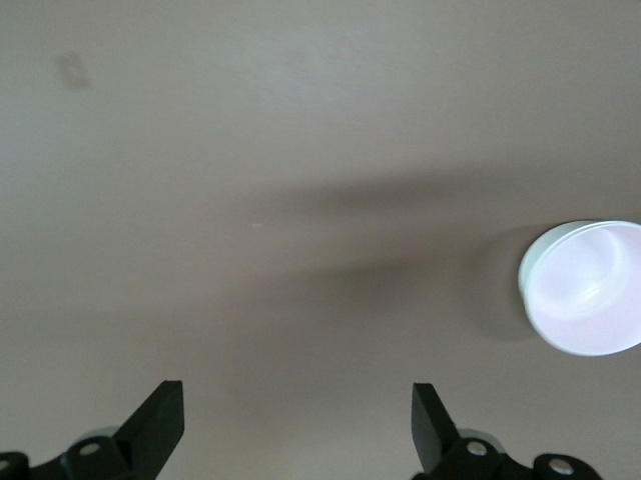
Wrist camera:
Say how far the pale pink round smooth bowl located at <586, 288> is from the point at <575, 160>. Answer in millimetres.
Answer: 120 mm
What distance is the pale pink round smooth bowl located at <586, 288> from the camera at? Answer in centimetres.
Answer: 35.9 cm
